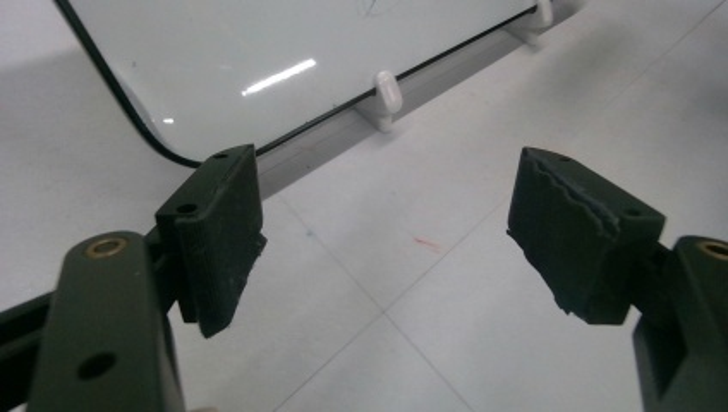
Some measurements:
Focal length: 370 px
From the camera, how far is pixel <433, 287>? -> Estimated at 17.4 centimeters.
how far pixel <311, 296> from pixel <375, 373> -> Best guess: 4.1 centimeters.
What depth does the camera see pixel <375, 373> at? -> The camera is 14.9 centimeters from pixel <375, 373>.
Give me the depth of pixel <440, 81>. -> 25.8 centimeters.
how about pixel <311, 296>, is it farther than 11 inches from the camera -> No.
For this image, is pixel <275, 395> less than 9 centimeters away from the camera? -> No.
